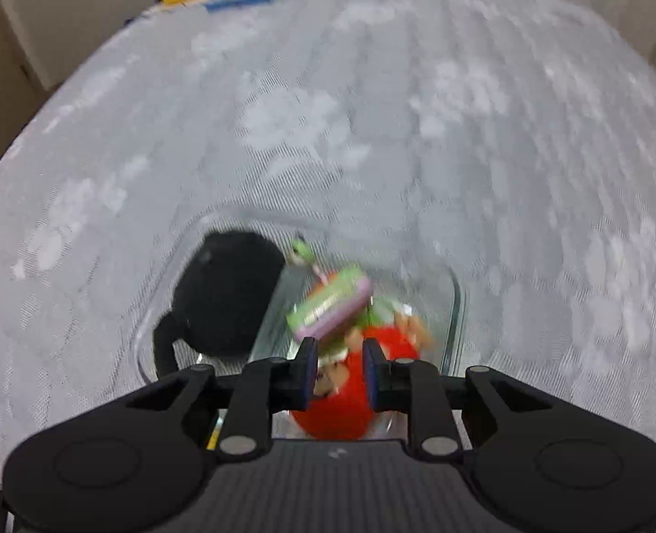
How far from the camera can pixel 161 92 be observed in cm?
39.9

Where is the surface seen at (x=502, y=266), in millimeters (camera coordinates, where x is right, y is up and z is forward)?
(141, 0, 254)

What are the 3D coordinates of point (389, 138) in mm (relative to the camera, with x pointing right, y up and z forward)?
(62, 128, 326)

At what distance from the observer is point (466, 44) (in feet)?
1.42

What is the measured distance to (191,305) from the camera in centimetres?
18.7

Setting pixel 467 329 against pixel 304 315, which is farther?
pixel 467 329

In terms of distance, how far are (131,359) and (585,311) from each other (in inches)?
14.69

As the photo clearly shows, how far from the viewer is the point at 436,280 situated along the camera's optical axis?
252mm

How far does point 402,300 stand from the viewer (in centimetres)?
24.6

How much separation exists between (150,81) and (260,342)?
458 millimetres

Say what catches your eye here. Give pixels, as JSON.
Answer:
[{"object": "red plush", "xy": [338, 410]}]

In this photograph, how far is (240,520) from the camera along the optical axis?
3.9 cm

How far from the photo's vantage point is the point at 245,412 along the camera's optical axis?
0.07 meters

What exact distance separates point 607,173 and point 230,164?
43.1 cm

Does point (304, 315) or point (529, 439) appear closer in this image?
point (529, 439)

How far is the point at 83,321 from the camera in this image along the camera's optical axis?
24.7cm

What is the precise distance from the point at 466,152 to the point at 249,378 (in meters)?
0.31

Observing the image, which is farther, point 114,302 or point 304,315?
point 114,302
